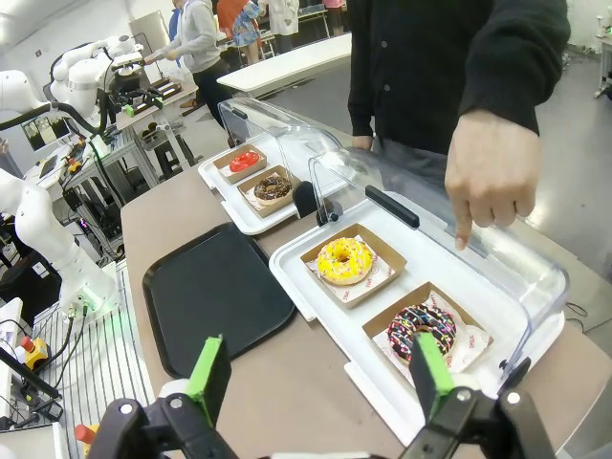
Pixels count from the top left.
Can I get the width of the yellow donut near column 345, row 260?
For the yellow donut near column 345, row 260, the width is 9 centimeters.

